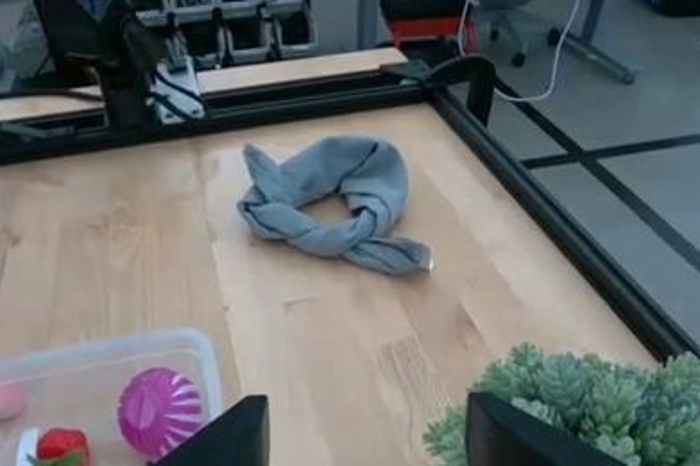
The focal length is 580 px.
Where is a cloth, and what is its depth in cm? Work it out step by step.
Location: (350, 165)
Endpoints: (239, 205), (403, 205)
Apparent span = 403 - 239 = 164 px
True span ≈ 15.2 cm
Distance = focal length × true span / apparent span = 580 × 15.2 / 164 = 53.8 cm
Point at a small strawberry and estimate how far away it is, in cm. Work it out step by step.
Location: (59, 465)
Endpoints: (33, 465), (88, 465)
Apparent span = 88 - 33 = 55 px
True span ≈ 3.3 cm
Distance = focal length × true span / apparent span = 580 × 3.3 / 55 = 34.8 cm
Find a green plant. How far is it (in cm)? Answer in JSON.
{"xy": [632, 407], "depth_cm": 23.3}
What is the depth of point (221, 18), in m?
2.176
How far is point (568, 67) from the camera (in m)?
2.831
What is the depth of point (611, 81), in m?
2.714
